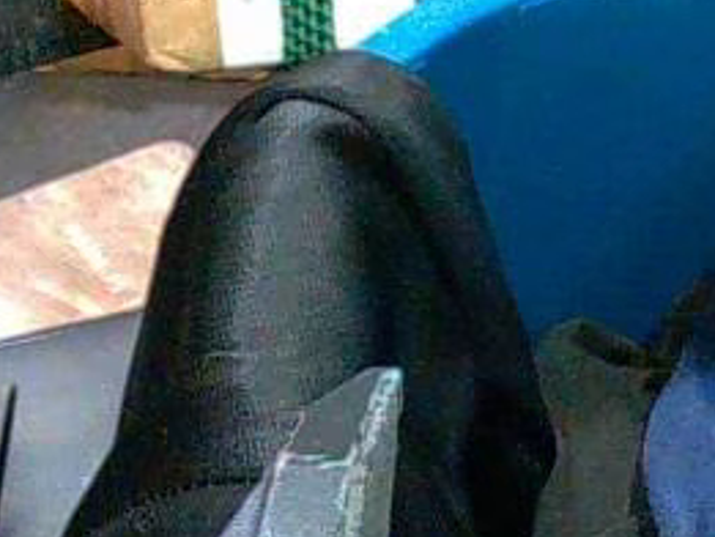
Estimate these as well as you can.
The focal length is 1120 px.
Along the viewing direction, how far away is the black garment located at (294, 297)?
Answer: 7.6 inches
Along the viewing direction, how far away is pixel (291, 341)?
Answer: 7.2 inches
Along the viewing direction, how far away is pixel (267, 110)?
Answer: 9.0 inches
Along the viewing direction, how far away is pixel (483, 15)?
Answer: 10.9 inches
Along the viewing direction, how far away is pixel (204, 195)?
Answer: 8.7 inches
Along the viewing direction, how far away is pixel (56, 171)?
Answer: 46.4 inches
